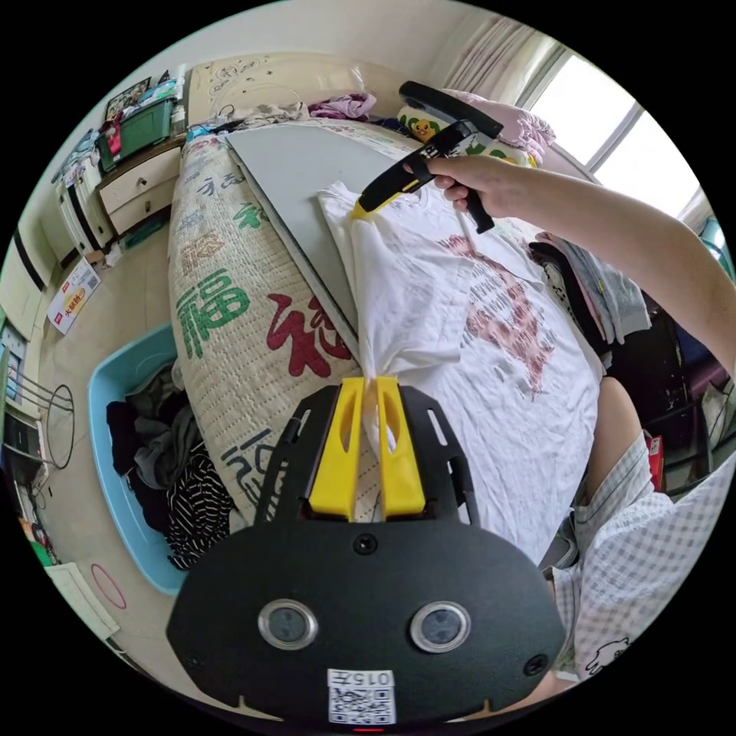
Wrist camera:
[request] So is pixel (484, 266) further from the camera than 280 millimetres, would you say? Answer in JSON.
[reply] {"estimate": true}
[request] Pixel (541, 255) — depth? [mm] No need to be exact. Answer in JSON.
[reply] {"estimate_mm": 552}
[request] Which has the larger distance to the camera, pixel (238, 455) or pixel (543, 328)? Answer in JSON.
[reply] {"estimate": "pixel (543, 328)"}
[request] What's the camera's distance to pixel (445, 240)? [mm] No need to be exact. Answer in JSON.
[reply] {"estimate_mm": 384}
